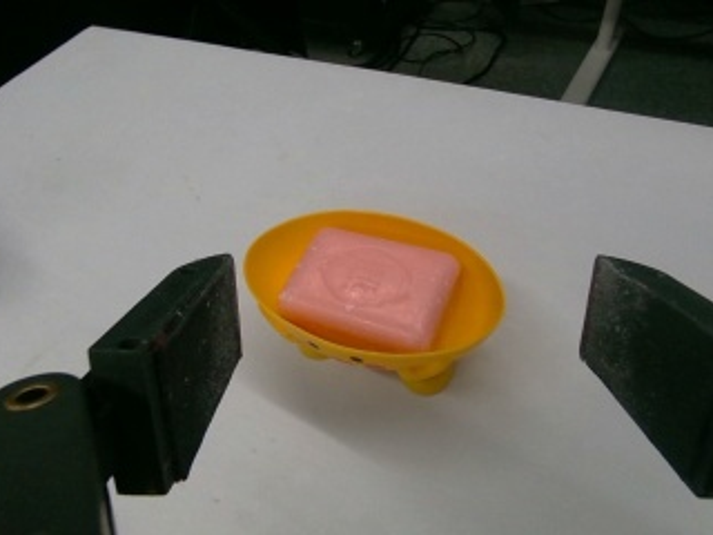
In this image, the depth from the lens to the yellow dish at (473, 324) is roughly 216 mm.
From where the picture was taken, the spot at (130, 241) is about 348 mm away.
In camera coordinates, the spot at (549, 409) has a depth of 228 mm.
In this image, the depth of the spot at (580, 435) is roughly 219 mm.
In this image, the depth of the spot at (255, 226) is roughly 336 mm.
